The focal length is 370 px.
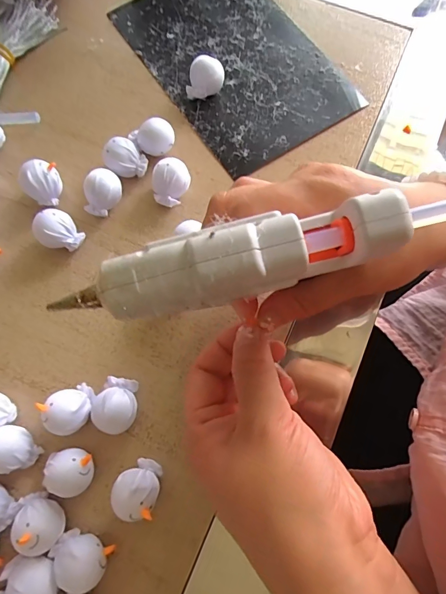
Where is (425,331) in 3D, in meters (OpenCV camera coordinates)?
(0.163, 0.028, 0.298)

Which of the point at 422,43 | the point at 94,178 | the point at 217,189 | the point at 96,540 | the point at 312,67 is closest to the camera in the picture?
the point at 96,540

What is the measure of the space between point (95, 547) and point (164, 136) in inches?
10.25

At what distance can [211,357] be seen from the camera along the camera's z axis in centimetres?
19.2

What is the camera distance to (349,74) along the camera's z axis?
0.302 metres

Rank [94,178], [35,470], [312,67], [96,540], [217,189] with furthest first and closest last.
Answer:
[312,67]
[217,189]
[94,178]
[35,470]
[96,540]

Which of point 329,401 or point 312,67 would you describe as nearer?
point 312,67

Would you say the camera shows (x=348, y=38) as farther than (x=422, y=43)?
No

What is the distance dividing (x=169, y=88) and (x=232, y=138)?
7.1 centimetres

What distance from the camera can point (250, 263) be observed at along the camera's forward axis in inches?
4.79

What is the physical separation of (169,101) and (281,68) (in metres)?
0.097

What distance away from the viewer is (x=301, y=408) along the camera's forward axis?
0.466 meters

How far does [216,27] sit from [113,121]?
126mm

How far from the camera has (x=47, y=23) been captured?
0.317 m

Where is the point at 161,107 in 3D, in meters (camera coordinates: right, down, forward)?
(-0.049, -0.153, 0.298)

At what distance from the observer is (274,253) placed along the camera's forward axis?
0.124m

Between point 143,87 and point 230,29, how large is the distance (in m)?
0.095

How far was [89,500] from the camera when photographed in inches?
8.64

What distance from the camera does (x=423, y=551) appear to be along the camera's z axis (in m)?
0.196

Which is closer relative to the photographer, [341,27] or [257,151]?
[257,151]

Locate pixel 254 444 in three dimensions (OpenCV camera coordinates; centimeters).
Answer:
(1.3, 5.9, 14.7)

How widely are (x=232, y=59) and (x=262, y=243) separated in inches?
10.17

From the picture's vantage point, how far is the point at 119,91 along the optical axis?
304 mm
